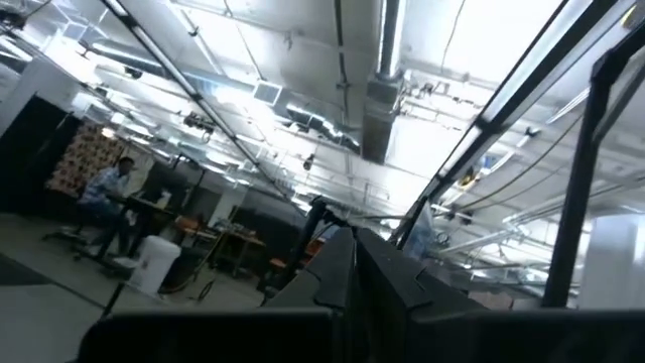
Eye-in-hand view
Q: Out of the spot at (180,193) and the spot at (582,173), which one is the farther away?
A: spot at (180,193)
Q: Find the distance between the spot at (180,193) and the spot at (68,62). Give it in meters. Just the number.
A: 2.45
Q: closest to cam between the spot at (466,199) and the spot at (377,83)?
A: spot at (377,83)
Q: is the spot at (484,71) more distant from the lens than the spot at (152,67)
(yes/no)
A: No.
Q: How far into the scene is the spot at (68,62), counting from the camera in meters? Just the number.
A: 4.57
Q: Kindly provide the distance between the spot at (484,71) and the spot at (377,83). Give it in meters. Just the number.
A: 0.90
